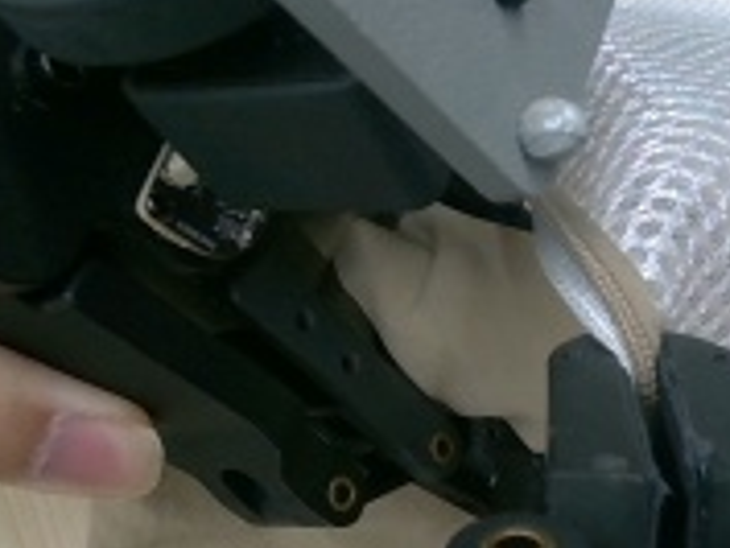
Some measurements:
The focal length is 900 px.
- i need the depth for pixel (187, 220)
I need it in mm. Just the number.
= 95
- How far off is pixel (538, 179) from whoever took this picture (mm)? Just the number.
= 65
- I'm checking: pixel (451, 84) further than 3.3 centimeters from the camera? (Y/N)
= Y
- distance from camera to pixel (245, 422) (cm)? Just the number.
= 10.6
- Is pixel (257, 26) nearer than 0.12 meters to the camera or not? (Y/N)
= Y
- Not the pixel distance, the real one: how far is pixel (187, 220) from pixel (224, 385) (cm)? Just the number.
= 1.9
